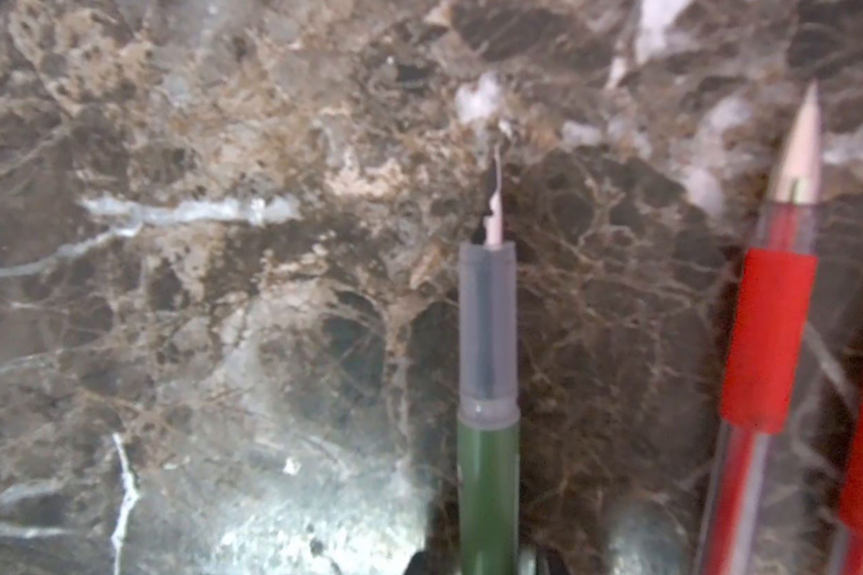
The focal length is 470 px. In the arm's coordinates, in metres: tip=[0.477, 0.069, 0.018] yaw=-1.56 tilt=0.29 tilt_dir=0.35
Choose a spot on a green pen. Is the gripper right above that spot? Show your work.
Green pen: pixel (488, 338)
Going straight down, the gripper lands at: (477, 538)
Gap right in the picture ~ 0.002 m
Gap up in the picture ~ 0.040 m
Picture right, in the arm's axes = (cos(yaw), sin(yaw)) = (cos(-1.56), sin(-1.56)) = (0.011, -1.000)
Picture up, in the arm's axes = (-sin(yaw), cos(yaw)) = (1.000, 0.011)
Move = gap right * picture right + gap up * picture up = 0.002 * (0.011, -1.000) + 0.040 * (1.000, 0.011) = (0.040, -0.002) m
Target = tip + move = (0.477, 0.069) + (0.040, -0.002) = (0.517, 0.067) m
Length of the move = sqrt(0.040**2 + (-0.002)**2) = 0.040 m
Lined up (within 0.02 m)? 0.040 >= 0.02, so no
